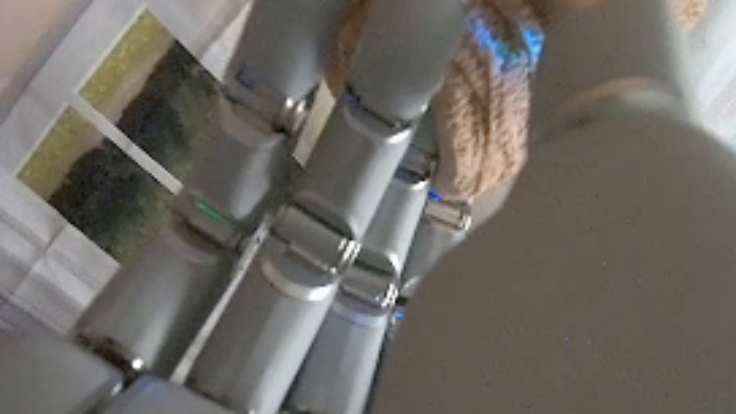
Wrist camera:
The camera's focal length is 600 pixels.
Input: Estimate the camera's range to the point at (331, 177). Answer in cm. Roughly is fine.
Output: approximately 11 centimetres
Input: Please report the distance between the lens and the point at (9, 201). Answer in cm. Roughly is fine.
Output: approximately 48 centimetres
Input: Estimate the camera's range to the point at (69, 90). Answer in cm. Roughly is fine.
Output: approximately 47 centimetres
